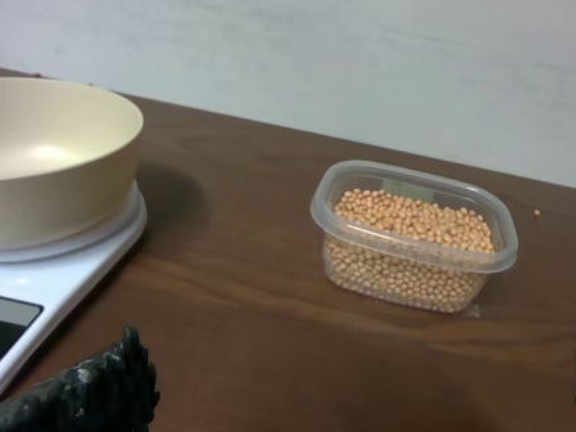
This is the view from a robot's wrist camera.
**In this image, how far are the gripper's fingertips from the bowl at pixel column 35, row 137? (Unit: centimeters)**
Around 38.3cm.

**Compute the distance along the gripper's forward axis from the finger tips to the scale at pixel column 6, row 292. (Unit: centimeters)**
Around 15.0cm.

**side-to-side offset of the scale at pixel column 6, row 292 from fingertips
(Unit: centimeters)**
Left: 21.8cm.

